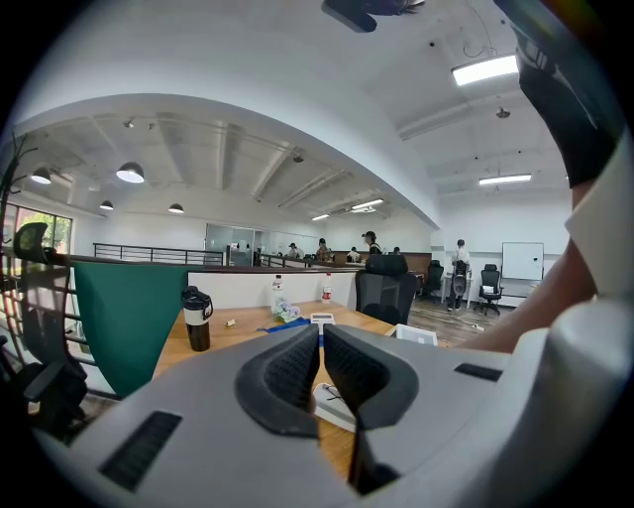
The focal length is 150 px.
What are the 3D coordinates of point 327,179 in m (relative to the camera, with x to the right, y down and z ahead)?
(0.286, -1.974, 3.825)

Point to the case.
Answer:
(340,406)

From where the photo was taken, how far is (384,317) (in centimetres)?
108.2

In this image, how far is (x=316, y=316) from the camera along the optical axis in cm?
71.5

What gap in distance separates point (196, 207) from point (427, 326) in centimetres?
703.9

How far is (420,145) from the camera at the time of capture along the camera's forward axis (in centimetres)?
222.3

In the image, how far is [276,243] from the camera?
5389 millimetres

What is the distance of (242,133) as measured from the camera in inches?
85.57

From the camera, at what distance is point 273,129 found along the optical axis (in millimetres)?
1007

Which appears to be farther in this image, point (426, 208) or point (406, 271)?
point (426, 208)

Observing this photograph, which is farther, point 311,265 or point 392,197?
point 311,265

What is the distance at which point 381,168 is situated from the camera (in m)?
1.73

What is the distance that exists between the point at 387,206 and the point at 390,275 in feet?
14.87

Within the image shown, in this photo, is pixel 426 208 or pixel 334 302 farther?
pixel 426 208

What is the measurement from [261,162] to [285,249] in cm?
298.5

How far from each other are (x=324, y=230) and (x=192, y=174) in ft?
15.83

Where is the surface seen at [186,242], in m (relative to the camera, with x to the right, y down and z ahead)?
(-4.543, -0.312, 4.245)

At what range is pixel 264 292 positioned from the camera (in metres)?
0.86
